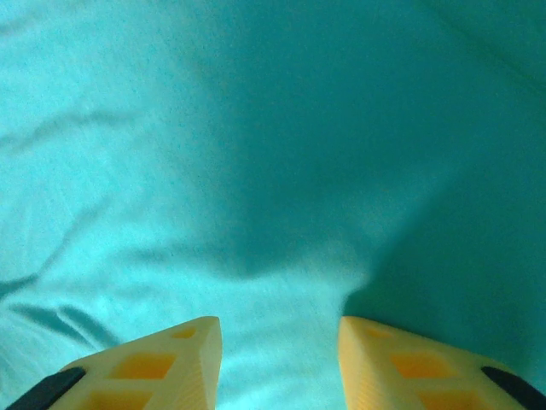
> what move, relative to the hand itself, reaches the cloth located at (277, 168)
(in cm) Return JSON. Positive means left and up and forward.
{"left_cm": 0, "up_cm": 4, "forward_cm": 2}
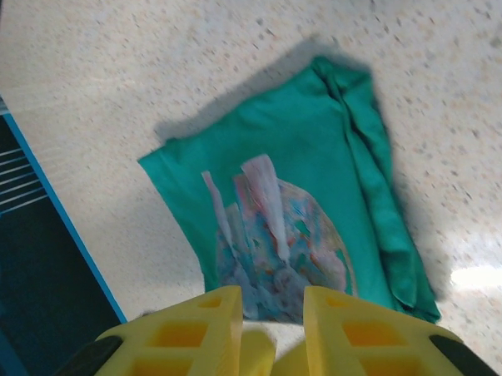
> what move, relative to the hand itself, reaches the cloth located at (311, 135)
(in cm) Return JSON. Count left and up and forward as positive.
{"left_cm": -2, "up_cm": 1, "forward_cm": 12}
